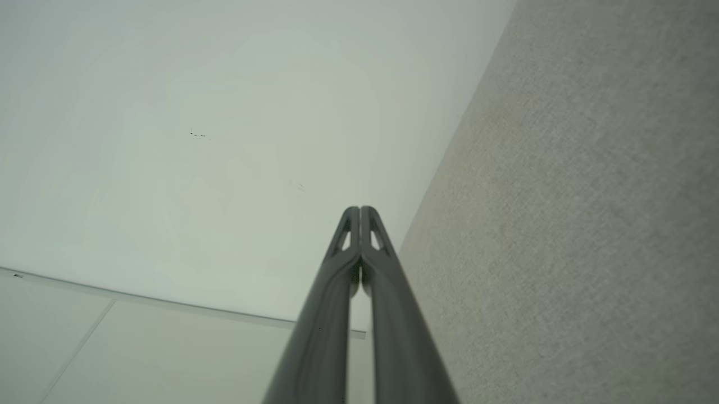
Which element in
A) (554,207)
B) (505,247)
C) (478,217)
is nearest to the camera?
(554,207)

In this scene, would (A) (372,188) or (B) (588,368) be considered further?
(A) (372,188)

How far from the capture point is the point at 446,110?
0.561 m

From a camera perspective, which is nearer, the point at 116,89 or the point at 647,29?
the point at 647,29

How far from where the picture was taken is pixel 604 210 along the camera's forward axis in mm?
152

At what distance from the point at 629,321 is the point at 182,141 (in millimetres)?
742

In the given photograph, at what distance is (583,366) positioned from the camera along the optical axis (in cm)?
14.7

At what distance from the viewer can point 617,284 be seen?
13.8cm

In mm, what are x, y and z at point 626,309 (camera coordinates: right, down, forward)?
(135, 56, 131)

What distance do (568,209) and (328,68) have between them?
0.490 meters

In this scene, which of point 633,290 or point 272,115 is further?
point 272,115

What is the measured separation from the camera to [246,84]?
558 millimetres

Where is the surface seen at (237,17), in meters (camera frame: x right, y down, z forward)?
(-0.218, -0.326, 0.483)

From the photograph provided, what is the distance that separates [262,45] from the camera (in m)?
0.522

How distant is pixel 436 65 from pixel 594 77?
15.11 inches

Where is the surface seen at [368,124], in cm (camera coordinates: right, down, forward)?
(2.1, -16.1, 59.2)

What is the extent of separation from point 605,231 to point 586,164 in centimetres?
4.4

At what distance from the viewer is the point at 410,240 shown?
0.498 meters

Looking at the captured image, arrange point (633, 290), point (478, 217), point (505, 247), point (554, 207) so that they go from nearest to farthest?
point (633, 290)
point (554, 207)
point (505, 247)
point (478, 217)

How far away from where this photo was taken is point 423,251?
16.34 inches

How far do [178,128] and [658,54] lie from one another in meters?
0.726

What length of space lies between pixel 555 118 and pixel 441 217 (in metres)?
0.195

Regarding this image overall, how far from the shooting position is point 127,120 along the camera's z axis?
0.580m
